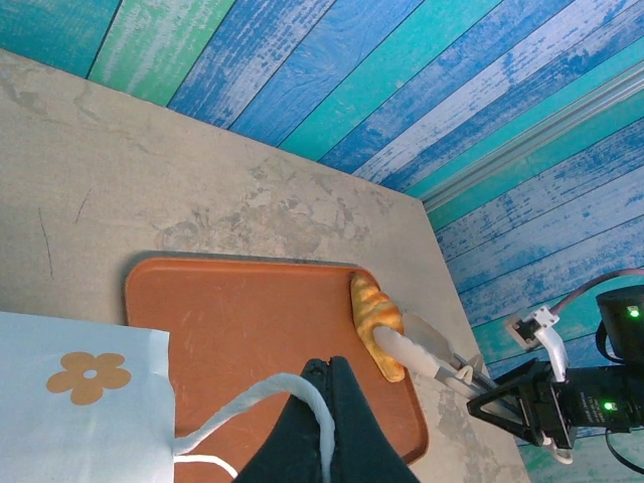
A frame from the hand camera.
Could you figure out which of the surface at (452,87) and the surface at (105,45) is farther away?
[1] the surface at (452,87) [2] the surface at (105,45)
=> [1] the surface at (452,87)
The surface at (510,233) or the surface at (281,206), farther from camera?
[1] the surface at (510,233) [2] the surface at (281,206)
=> [1] the surface at (510,233)
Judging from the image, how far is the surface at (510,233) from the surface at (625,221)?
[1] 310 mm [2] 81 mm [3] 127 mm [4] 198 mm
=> [4] 198 mm
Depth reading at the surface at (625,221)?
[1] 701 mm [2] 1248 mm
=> [1] 701 mm
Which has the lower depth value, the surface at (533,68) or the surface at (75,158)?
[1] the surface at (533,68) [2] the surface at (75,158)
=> [2] the surface at (75,158)
